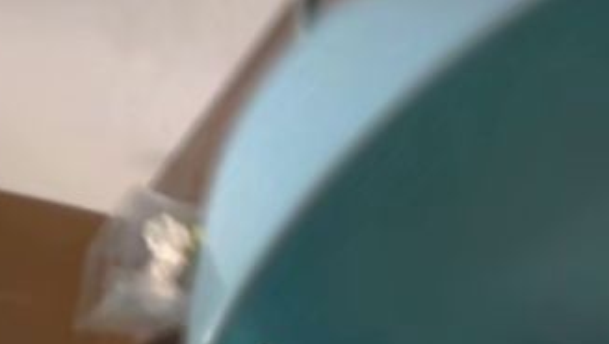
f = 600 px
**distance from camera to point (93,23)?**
0.718 m

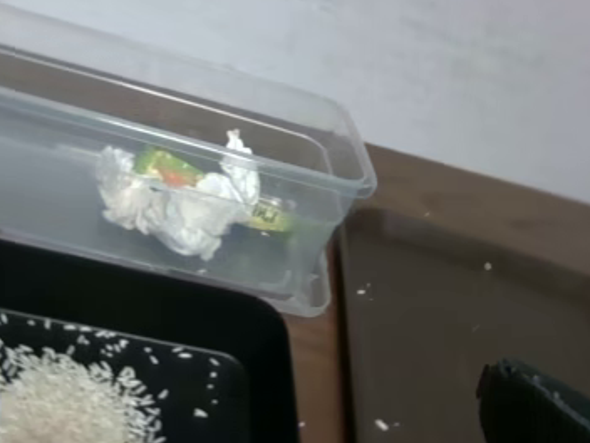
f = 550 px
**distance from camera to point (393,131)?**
0.659 m

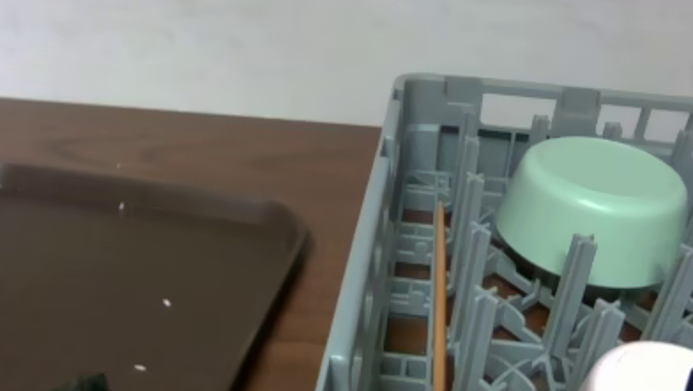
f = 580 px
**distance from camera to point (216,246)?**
0.420 m

